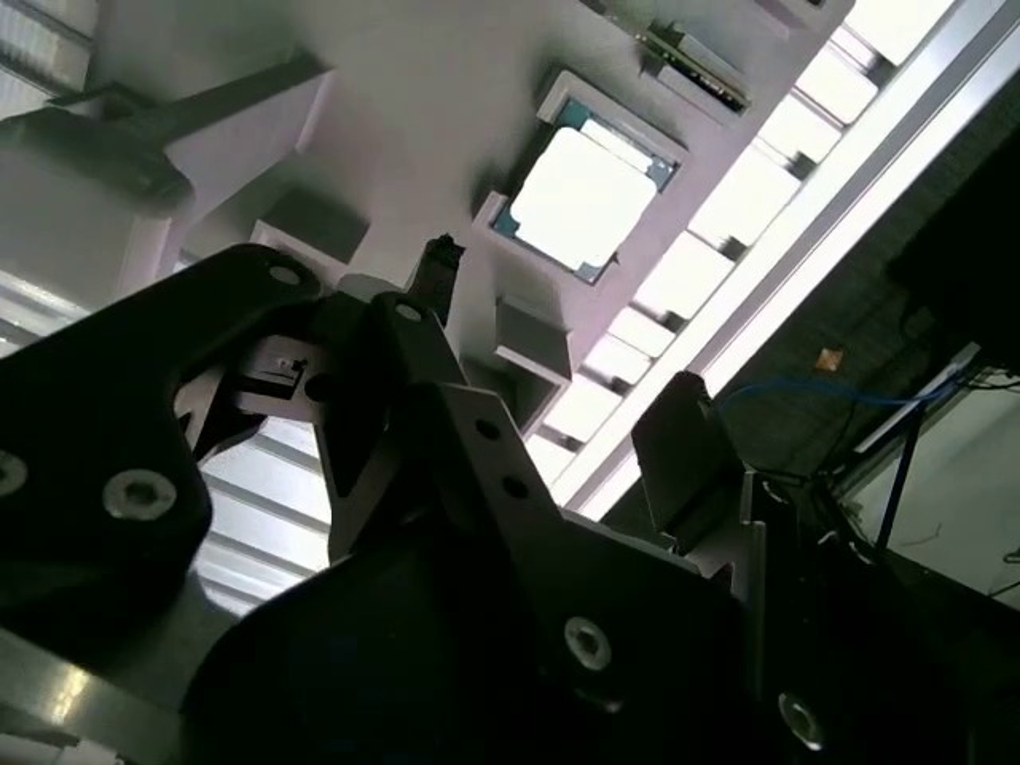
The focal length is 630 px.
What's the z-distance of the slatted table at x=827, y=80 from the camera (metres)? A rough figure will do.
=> I'd say 0.23 metres.
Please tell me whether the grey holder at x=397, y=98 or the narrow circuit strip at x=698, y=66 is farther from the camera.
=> I'd go with the grey holder.
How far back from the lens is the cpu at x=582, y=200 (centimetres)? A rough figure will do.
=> Approximately 23 centimetres.
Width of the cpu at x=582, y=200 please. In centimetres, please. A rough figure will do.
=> That'd be about 4 centimetres.
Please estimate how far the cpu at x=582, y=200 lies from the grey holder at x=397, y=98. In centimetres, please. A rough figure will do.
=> Best guess: 8 centimetres.
